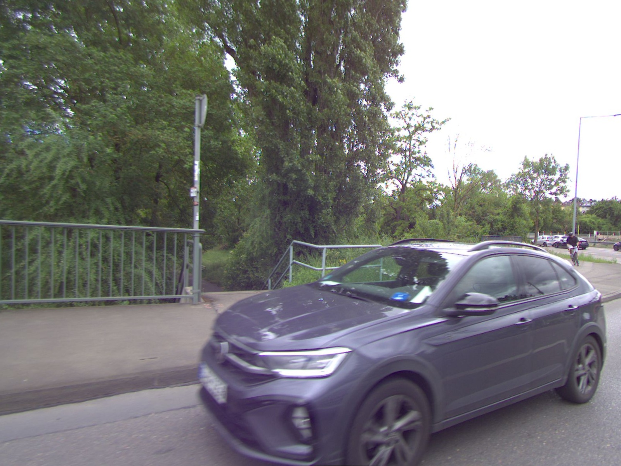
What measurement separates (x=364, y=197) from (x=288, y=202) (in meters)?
3.26

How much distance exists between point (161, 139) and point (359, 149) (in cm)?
553

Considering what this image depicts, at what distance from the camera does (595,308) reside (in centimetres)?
364

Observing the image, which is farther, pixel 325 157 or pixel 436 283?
pixel 325 157

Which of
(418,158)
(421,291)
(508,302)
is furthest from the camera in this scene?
(418,158)

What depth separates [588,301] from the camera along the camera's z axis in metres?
3.56

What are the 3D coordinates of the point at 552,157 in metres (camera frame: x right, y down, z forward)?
(23.39, -7.00, 35.45)

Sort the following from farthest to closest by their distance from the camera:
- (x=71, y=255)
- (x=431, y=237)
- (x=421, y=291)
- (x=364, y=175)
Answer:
(x=431, y=237)
(x=364, y=175)
(x=71, y=255)
(x=421, y=291)

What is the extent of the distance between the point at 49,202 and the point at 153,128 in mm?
2324

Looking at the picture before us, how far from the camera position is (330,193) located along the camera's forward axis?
11002 millimetres

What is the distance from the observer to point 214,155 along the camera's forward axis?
14.3 meters

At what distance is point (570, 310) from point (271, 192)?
8564 mm

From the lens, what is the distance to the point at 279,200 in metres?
11.9

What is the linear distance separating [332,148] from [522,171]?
31164 millimetres

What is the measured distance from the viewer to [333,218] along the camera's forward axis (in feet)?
39.5

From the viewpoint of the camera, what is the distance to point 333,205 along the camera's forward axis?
12.1 meters

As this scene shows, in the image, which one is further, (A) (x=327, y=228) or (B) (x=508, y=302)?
(A) (x=327, y=228)

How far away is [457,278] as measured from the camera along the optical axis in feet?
14.8

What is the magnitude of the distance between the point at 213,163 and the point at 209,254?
43307 millimetres

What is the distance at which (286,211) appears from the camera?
11.7m

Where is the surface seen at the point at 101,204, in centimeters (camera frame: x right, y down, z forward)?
(-427, -56, 816)

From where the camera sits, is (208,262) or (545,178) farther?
(208,262)

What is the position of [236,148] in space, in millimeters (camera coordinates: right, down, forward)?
(-2473, -2730, 13125)
